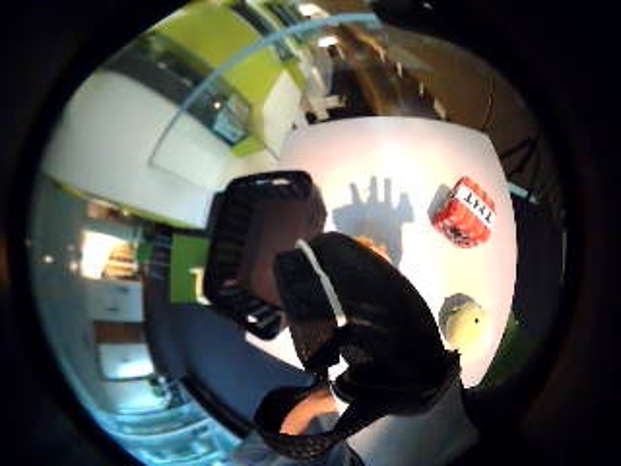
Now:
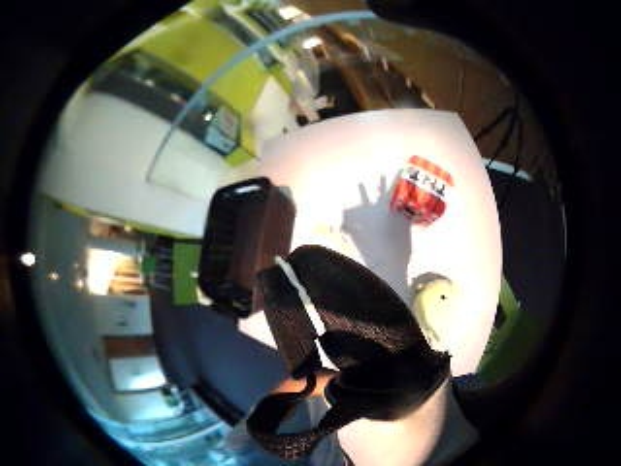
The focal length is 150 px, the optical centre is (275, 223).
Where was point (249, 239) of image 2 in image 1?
[266, 240]
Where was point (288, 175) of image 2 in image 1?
[317, 172]
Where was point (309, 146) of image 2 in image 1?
[342, 143]
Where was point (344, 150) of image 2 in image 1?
[382, 153]
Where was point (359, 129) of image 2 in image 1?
[398, 133]
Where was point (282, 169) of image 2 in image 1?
[310, 165]
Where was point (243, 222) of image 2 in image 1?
[259, 219]
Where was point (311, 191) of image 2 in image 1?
[345, 193]
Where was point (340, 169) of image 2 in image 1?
[379, 173]
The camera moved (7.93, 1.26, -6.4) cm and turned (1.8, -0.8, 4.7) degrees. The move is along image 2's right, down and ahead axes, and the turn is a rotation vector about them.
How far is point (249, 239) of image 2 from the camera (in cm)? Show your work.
In image 1: (266, 240)
Lens distortion: small
Without the rotation = (266, 240) rotated by (-1.8, 0.8, -4.7) degrees = (270, 245)
Shift in x = 270 - 249 = 21 px
Pixels from centre = 270 - 275 = -5 px
Depth = (focal length · move right - pixels from centre · move ahead) / shift = (150 · 7.93 - (-5) · (-6.4)) / 21 = (1189.5 - 32) / 21 = 1157.5 / 21 = 55.1 cm
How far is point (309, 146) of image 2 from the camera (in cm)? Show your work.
In image 1: (342, 143)
Lens distortion: too large to triangulate
Depth by eye ≈ 49.0 cm
